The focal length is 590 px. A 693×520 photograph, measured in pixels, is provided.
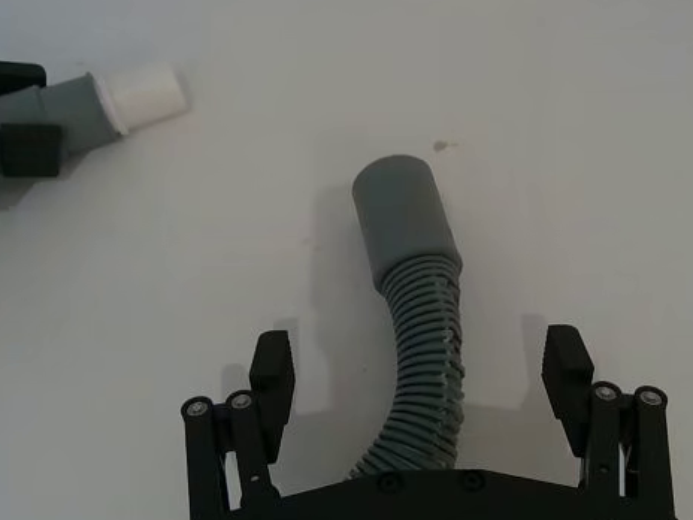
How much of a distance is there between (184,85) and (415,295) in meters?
0.130

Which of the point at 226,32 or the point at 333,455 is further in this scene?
the point at 226,32

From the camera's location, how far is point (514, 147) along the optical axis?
194 millimetres

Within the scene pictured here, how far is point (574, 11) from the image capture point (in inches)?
8.66

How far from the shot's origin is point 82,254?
0.194m

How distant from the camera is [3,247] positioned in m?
0.198

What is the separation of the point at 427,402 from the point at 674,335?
74 millimetres

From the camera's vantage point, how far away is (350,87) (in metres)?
0.213

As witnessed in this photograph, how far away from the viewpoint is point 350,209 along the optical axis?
0.189 meters

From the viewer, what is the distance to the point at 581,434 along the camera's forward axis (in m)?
0.142

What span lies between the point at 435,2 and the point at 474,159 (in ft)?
0.251

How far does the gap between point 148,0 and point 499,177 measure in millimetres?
164

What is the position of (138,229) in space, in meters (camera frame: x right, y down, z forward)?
(-0.067, -0.010, 0.196)

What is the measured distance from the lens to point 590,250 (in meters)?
0.173

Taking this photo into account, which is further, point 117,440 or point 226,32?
point 226,32

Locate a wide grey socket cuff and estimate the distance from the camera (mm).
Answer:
[401, 217], 153 mm

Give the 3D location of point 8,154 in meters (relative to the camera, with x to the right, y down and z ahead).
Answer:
(-0.108, -0.034, 0.197)
